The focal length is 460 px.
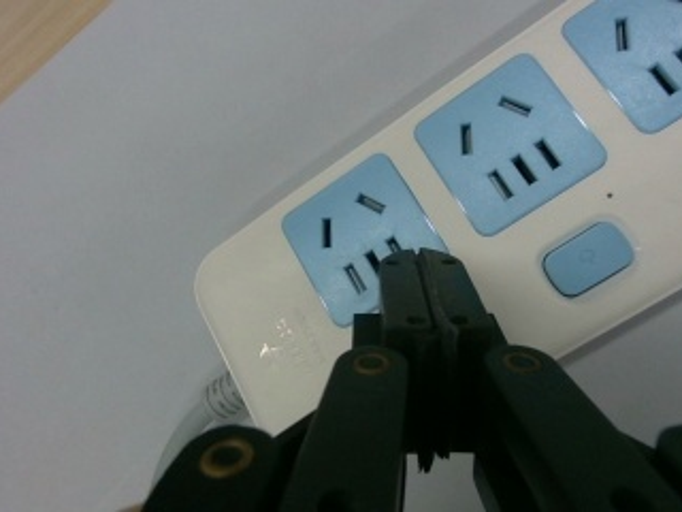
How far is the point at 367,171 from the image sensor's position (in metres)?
0.119

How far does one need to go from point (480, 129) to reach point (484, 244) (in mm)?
28

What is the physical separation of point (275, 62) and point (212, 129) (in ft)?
0.110

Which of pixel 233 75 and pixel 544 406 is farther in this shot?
pixel 233 75

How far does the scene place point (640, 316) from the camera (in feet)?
0.392

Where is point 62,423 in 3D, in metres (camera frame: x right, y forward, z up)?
(-0.104, 0.180, -0.063)

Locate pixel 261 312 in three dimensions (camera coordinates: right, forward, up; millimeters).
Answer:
(-21, 125, -15)

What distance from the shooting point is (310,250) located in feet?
0.399

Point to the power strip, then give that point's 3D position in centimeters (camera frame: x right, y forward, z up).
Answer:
[661,214], at (7.0, 9.5, 0.9)

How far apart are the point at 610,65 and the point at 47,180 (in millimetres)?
206

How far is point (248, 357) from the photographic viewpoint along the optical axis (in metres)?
0.125

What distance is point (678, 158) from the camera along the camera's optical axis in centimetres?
9.5

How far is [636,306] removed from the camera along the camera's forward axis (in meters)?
0.095

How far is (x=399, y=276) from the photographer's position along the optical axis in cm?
8.8

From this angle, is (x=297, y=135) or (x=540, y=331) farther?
(x=297, y=135)

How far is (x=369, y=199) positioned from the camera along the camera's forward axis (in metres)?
0.118

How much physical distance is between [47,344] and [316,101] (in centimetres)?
13.9

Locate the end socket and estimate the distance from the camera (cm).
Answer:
(348, 227), 11.9 cm

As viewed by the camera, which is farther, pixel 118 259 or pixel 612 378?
pixel 118 259
